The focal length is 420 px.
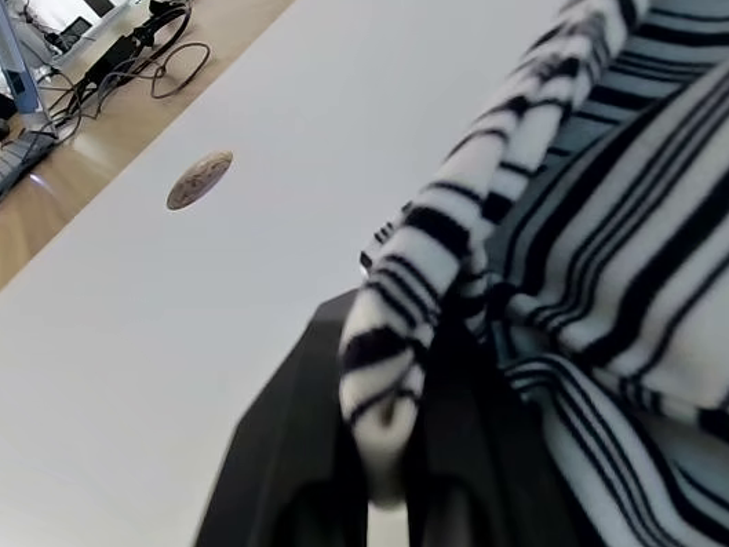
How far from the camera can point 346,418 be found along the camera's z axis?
59 mm

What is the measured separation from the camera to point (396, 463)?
2.36 inches

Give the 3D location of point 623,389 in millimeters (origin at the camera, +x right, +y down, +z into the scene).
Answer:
(46, 21, 75)

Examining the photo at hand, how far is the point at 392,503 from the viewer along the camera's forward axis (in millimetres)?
62

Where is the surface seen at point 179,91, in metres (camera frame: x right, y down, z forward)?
(-0.223, -0.220, 0.504)

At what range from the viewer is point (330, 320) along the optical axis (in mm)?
73

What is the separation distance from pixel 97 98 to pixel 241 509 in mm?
816

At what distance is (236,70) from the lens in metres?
0.404

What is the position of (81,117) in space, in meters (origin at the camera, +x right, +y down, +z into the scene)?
(-0.450, -0.248, 0.659)

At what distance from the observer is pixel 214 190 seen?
0.959 feet

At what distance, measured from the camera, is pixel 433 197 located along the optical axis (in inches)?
2.53

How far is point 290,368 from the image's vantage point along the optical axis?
0.065m

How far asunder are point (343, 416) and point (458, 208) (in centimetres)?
3.5

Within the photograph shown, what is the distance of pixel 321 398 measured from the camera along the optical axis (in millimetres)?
61
